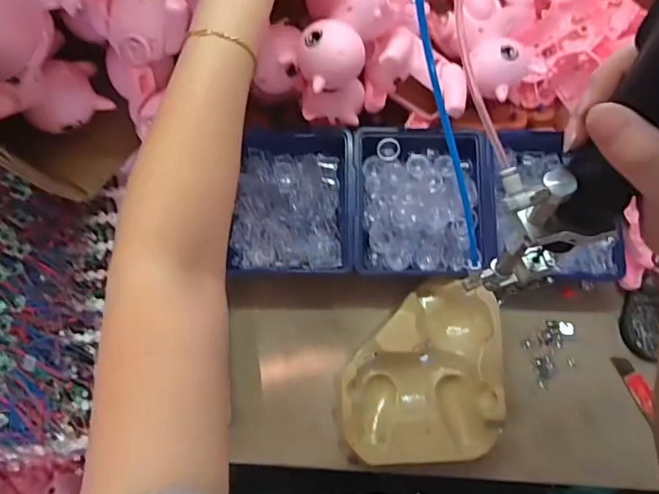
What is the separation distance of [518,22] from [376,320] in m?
0.390

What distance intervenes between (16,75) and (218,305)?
276 millimetres

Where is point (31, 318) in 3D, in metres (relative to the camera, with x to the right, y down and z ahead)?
(-0.300, 0.072, 0.478)

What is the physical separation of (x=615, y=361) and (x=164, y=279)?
0.492 meters

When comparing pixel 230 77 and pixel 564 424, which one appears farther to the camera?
pixel 564 424

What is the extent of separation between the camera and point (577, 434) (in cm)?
50.2

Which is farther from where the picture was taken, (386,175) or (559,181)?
(386,175)

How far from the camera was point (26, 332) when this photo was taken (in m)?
0.475

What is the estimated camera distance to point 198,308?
0.919ft

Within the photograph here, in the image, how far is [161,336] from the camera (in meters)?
0.263

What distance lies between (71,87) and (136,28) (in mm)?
89

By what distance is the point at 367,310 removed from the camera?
21.15 inches

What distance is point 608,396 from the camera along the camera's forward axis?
1.686 feet

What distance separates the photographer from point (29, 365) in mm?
461

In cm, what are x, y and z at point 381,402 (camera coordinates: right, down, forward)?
(5.4, 16.1, 49.3)

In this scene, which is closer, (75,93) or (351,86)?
(75,93)

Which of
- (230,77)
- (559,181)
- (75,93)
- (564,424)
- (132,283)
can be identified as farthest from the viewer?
(564,424)

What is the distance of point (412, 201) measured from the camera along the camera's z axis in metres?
0.507

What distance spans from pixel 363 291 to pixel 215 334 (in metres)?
0.284

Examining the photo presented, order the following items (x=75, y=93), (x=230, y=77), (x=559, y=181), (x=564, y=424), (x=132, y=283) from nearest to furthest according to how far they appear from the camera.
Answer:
(x=559, y=181), (x=132, y=283), (x=230, y=77), (x=75, y=93), (x=564, y=424)

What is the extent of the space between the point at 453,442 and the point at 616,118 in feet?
1.195

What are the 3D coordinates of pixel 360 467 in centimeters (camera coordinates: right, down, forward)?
(3.2, 22.6, 48.5)

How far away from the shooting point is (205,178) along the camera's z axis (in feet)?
1.049
